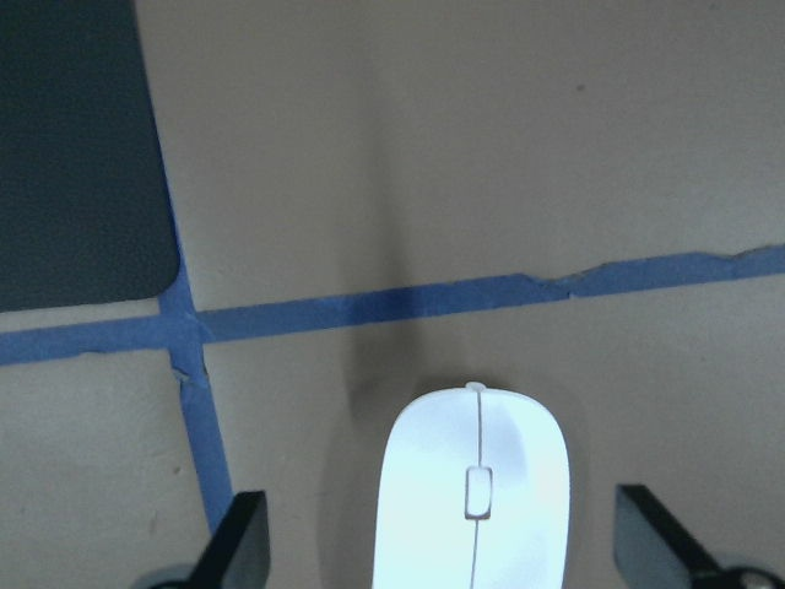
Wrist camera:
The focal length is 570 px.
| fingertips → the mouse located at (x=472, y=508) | 13 mm |
